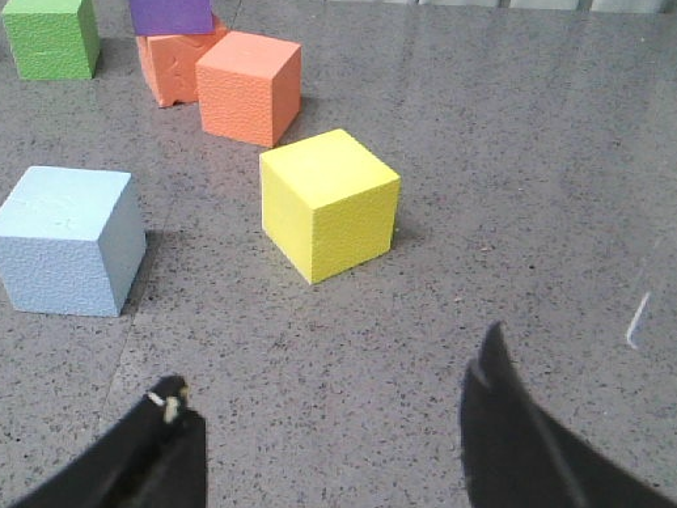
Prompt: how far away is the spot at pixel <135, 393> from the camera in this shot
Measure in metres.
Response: 0.33 metres.

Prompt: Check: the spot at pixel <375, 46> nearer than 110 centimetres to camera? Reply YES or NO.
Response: YES.

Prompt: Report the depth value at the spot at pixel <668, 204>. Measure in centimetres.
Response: 46 centimetres.

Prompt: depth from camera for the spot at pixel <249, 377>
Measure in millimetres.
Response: 337 millimetres.

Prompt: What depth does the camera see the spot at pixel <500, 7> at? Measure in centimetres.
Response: 71 centimetres.

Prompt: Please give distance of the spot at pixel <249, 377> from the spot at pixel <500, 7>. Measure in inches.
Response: 22 inches.

